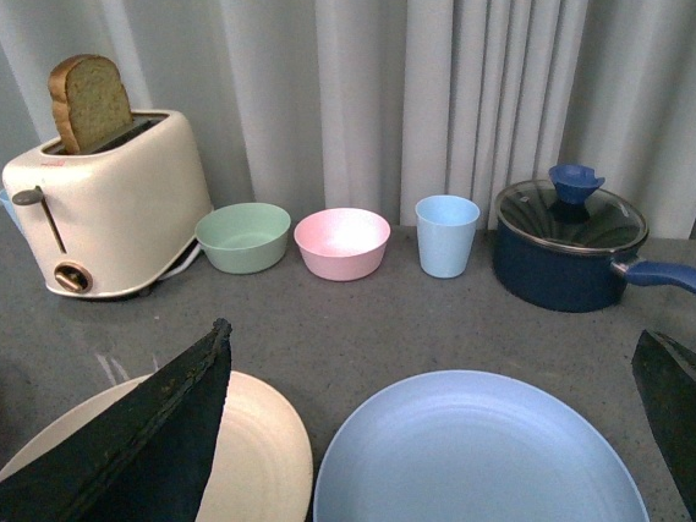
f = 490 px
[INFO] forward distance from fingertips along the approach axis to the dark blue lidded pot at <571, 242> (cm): 35.3
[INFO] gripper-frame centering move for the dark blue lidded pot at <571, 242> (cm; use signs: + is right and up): 17.9, -18.7
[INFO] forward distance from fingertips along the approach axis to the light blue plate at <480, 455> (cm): 16.6
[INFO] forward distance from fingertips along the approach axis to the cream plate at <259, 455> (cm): 16.2
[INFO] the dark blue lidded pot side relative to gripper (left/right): right
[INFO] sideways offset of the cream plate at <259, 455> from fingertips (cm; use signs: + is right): -10.7
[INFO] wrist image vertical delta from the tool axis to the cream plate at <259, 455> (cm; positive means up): -26.5
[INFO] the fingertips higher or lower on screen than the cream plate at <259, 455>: higher
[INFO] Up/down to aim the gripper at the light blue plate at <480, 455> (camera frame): down
